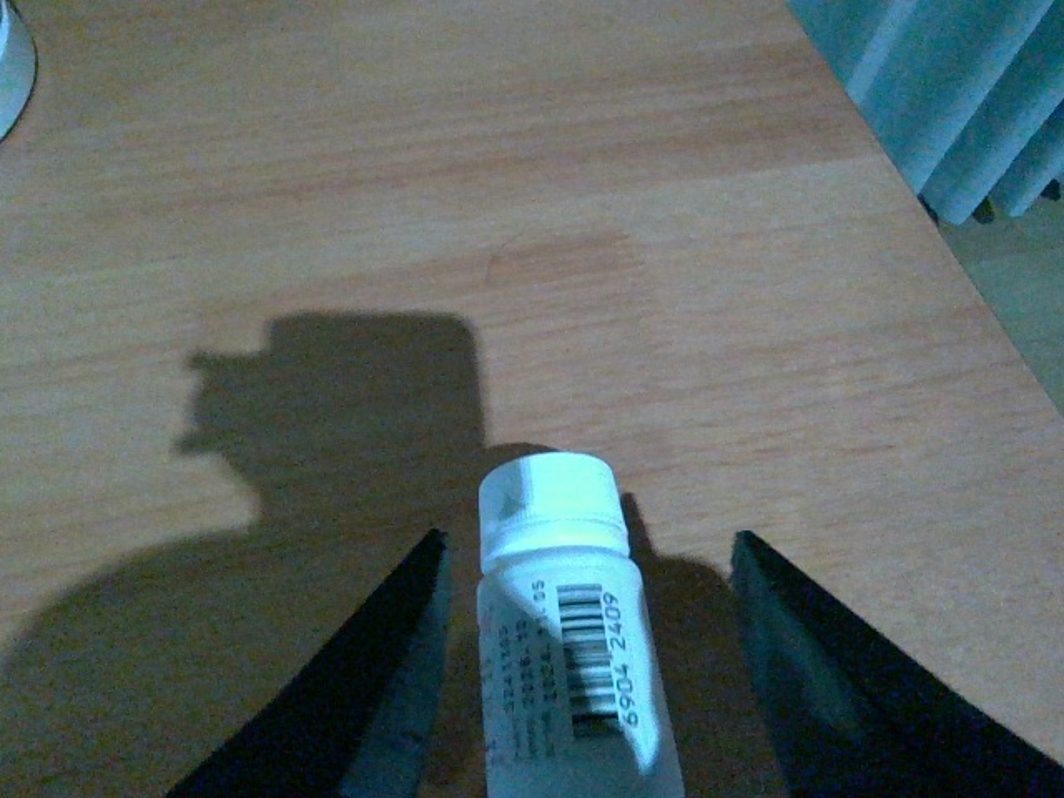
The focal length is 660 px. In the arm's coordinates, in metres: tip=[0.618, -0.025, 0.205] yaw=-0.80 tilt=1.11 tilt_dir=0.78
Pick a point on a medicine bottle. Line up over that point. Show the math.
Medicine bottle: at (557, 639)
Spot straight below the gripper: (584, 555)
Offset right in the picture ≈ -0.003 m
Offset up in the picture ≈ -0.012 m
Picture right, in the arm's axes = (cos(yaw), sin(yaw)) = (cos(-0.80), sin(-0.80)) = (0.697, -0.717)
Picture up, in the arm's axes = (-sin(yaw), cos(yaw)) = (0.717, 0.697)
Move = offset right × picture right + offset up × picture up = -0.003 × (0.697, -0.717) + (-0.012) × (0.717, 0.697) = (-0.011, -0.006) m
Goal = tip + move = (0.618, -0.025) + (-0.011, -0.006) = (0.607, -0.031) m
Distance to move = √((-0.011)² + (-0.006)²) = 0.013 m
Lined up already (within 0.02 m)? 0.013 < 0.02, so yes
